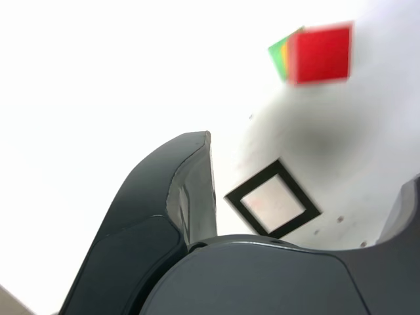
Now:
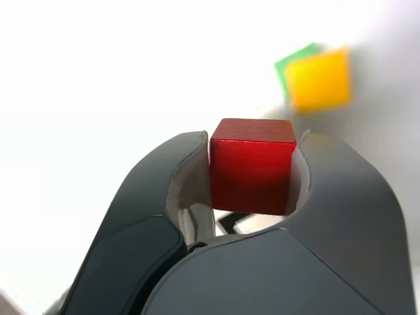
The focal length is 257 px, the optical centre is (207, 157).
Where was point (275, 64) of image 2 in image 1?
[269, 49]
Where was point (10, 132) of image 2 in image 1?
[21, 129]
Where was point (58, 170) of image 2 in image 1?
[70, 162]
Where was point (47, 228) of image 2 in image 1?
[60, 221]
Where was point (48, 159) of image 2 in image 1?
[60, 153]
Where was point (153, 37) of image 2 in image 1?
[159, 31]
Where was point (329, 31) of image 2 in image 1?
[313, 17]
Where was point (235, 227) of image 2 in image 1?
[242, 199]
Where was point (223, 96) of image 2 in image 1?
[225, 80]
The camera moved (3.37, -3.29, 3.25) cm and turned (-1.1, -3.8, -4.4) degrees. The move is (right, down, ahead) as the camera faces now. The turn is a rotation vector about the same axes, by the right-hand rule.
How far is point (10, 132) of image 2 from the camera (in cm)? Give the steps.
Same point in image 1: (21, 129)
Lens distortion: small
Corrected for the turn = (21, 129) rotated by (1.1, 3.8, 4.4) degrees = (48, 112)
Disparity in x = 48 - 10 = 38 px
Pixels from centre = 48 - 207 = -159 px
Depth = (focal length · move right - pixels from centre · move ahead) / disparity = (257 · 3.37 - (-159) · 3.25) / 38 = (866.09 - (-516.75)) / 38 = 1382.84 / 38 = 36.4 cm
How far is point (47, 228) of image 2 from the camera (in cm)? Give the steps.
Same point in image 1: (60, 221)
Lens distortion: small
Corrected for the turn = (60, 221) rotated by (1.1, 3.8, 4.4) degrees = (78, 203)
Disparity in x = 78 - 47 = 31 px
Pixels from centre = 78 - 207 = -129 px
Depth = (focal length · move right - pixels from centre · move ahead) / disparity = (257 · 3.37 - (-129) · 3.25) / 31 = (866.09 - (-419.25)) / 31 = 1285.34 / 31 = 41.5 cm
